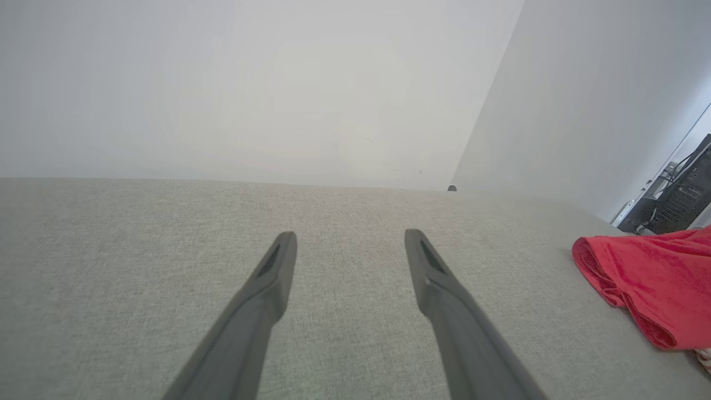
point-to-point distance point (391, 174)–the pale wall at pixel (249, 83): 365 millimetres
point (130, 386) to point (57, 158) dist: 521 millimetres
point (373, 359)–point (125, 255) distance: 205 millimetres
